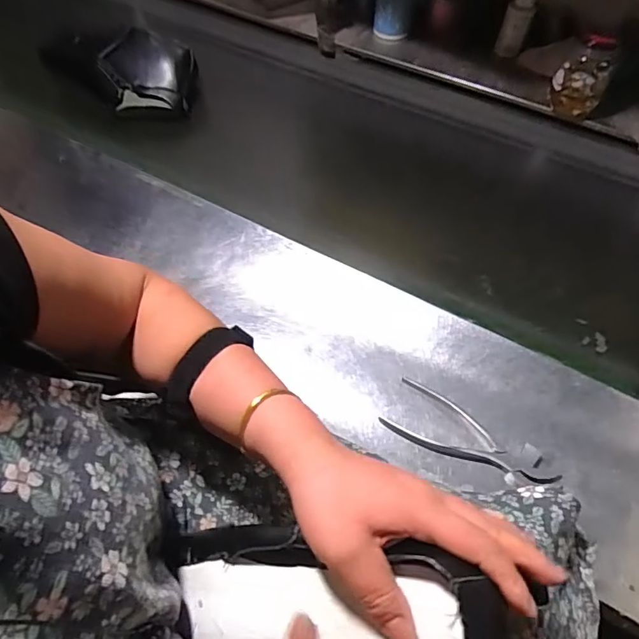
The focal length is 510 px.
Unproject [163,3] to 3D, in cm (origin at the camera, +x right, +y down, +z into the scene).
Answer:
(-33.2, -67.1, 107.4)

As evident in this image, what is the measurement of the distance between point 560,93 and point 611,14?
0.686 feet

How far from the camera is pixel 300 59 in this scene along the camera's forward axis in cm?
98.2

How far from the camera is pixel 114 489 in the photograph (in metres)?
0.304

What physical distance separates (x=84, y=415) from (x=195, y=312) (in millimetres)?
120

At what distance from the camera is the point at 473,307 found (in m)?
0.682

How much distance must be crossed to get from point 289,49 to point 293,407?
2.879ft

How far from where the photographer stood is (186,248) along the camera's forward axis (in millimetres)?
708

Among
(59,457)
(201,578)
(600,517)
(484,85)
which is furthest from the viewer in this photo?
(484,85)

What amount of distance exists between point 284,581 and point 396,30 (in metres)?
0.974

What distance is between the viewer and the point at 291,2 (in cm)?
99.1

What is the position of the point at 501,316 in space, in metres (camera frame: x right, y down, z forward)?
(0.242, -0.004, 0.673)

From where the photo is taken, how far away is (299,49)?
99.2 cm

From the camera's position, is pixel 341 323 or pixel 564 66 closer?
pixel 341 323

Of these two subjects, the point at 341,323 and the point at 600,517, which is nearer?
the point at 600,517

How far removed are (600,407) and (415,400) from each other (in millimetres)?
206

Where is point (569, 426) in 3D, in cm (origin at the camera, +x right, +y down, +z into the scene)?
(27.8, 11.9, 56.2)

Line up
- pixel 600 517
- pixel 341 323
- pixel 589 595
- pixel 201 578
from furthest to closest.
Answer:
pixel 341 323 → pixel 600 517 → pixel 589 595 → pixel 201 578

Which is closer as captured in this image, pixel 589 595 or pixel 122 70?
pixel 589 595

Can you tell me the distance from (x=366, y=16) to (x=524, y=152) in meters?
0.438

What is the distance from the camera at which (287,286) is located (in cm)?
66.6

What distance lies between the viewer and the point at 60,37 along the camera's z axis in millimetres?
897

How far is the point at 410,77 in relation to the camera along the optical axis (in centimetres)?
92.5
